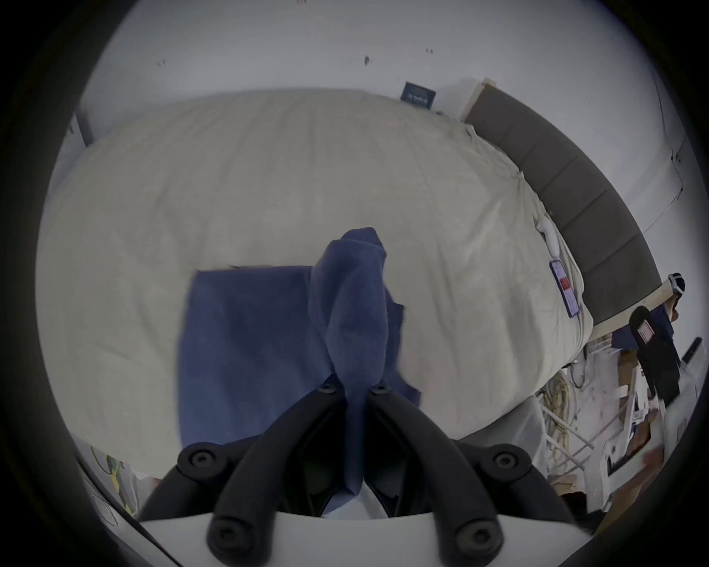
* **lens-to-pixel <404, 296> distance:** 25.8 centimetres.
* **camera-nearest of pixel <521, 207> and pixel <512, 394>:** Pixel <512, 394>.
* **measured depth of pixel <458, 210>:** 36.7 centimetres.
